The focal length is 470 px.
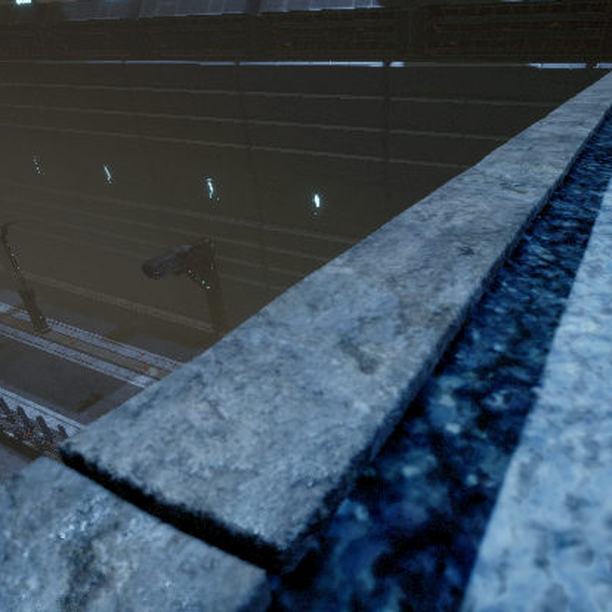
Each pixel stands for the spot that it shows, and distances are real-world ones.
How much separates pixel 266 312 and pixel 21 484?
1.22 feet

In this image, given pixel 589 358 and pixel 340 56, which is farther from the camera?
pixel 340 56

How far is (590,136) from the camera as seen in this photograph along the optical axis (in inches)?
81.6

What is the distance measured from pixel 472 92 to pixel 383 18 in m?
3.77

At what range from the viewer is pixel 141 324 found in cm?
2690

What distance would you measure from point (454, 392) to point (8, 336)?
1199 inches

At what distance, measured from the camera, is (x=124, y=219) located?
87.6 feet

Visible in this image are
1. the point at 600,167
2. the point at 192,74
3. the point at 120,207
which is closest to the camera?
the point at 600,167

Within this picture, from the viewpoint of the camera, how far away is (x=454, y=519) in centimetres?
42

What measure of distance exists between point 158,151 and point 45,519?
959 inches

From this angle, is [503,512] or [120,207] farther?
[120,207]

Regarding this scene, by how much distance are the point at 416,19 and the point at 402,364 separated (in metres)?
17.3

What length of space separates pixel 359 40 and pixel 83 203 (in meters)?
17.9

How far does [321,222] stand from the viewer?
1985cm

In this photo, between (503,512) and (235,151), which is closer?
(503,512)

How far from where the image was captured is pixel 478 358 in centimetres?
65

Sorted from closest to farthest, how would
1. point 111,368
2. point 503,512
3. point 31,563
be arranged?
point 31,563, point 503,512, point 111,368

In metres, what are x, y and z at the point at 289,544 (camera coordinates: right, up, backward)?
(-0.01, -0.19, -0.36)

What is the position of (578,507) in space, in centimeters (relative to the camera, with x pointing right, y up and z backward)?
(27, -20, -41)

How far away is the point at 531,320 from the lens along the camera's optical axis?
0.74 meters

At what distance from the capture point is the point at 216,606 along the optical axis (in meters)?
0.32

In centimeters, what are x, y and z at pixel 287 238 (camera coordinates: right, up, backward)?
(-65, 271, -2091)

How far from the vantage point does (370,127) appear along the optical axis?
1698 cm
